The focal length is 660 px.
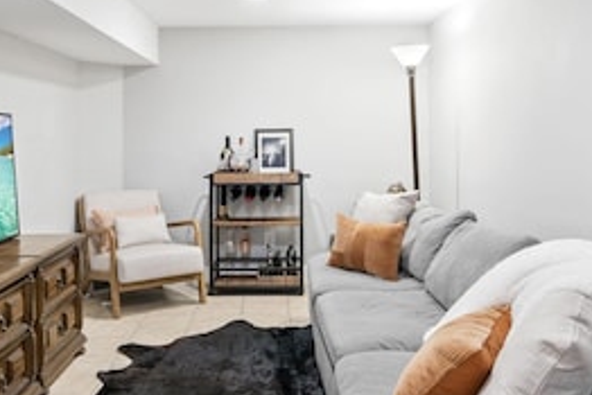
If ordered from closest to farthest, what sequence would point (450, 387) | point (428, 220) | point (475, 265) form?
point (450, 387), point (475, 265), point (428, 220)

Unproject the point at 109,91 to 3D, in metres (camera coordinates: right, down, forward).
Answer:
(-1.76, -1.01, 6.09)

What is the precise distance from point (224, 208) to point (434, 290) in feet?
9.29

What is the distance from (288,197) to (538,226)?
9.58 feet

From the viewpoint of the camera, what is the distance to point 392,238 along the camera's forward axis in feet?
14.2

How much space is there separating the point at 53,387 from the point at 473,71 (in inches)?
138

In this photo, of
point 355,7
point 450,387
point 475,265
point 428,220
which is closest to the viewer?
point 450,387

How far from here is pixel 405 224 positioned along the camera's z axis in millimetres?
4553

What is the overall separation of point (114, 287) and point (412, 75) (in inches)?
117

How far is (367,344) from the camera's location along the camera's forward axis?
3.03 m

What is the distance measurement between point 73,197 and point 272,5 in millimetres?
2406

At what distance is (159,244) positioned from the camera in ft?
18.1

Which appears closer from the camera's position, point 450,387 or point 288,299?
point 450,387

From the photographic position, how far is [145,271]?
17.1 ft

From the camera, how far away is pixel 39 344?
357cm

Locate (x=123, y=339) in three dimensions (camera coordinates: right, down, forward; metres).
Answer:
(-1.20, 0.97, 4.63)

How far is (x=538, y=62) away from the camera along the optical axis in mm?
3634

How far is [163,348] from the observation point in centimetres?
440

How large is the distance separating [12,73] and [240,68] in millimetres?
2314

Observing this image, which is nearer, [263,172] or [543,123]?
[543,123]

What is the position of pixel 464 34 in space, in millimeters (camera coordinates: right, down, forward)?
(1291, -1265, 5050)

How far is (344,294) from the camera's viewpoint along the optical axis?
385 centimetres
